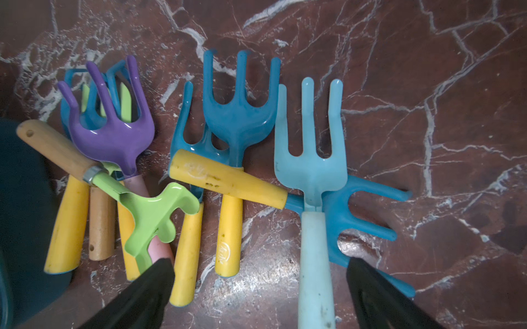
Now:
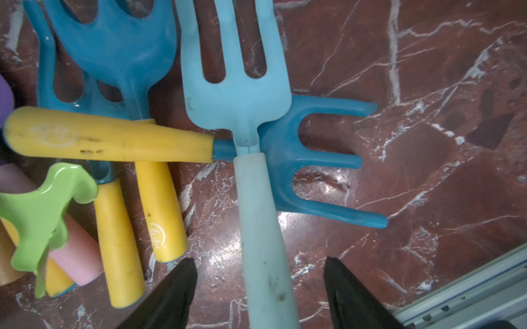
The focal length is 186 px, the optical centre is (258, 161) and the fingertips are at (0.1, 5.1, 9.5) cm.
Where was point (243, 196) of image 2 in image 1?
[307, 241]
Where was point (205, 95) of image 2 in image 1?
[288, 163]
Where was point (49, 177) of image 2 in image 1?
[164, 190]
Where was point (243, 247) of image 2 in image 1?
[302, 278]
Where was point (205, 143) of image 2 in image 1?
[282, 195]
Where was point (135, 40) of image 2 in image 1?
[248, 119]
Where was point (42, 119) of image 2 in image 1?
[192, 159]
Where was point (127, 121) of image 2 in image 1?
[235, 169]
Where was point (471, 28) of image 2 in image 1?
[493, 153]
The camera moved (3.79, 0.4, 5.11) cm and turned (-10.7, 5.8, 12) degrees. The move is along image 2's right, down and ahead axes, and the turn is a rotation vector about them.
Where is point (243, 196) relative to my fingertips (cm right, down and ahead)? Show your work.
In image 1: (307, 241)
Lens distortion: small
Corrected for the turn = (307, 241) rotated by (10.7, -5.8, -12) degrees = (296, 192)
Shift in x = 296 - 243 = 53 px
Pixels from centre = 296 - 258 = 38 px
Depth = (focal length × move right - pixels from centre × move ahead) / shift = (186 × 3.79 - 38 × 5.11) / 53 = (704.94 - 194.18) / 53 = 510.76 / 53 = 9.6 cm
Right of the camera = (x - centre x) × depth / focal length = (243 - 258) × 9.6 / 186 = -0.8 cm
Down from the camera = (y - centre y) × depth / focal length = (196 - 161) × 9.6 / 186 = 1.8 cm
From the fingertips = (right, down, depth) - fingertips = (-0.8, 1.8, 9.6) - (0.1, 5.1, 9.5) = (-0.9, -3.3, 0.1) cm
Between the fingers? no
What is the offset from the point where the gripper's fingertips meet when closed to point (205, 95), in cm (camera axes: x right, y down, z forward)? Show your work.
In image 1: (288, 163)
Lens distortion: small
Corrected for the turn = (288, 163) rotated by (10.7, -5.8, -12) degrees = (265, 124)
Shift in x = 265 - 205 = 60 px
Pixels from centre = 265 - 258 = 7 px
Depth = (focal length × move right - pixels from centre × move ahead) / shift = (186 × 3.79 - 7 × 5.11) / 60 = (704.94 - 35.77) / 60 = 669.17 / 60 = 11.2 cm
Right of the camera ≈ -3.2 cm
Down from the camera ≈ -3.7 cm
From the fingertips = (right, down, depth) - fingertips = (-3.2, -3.7, 11.2) - (0.1, 5.1, 9.5) = (-3.3, -8.8, 1.7) cm
Between the fingers? no
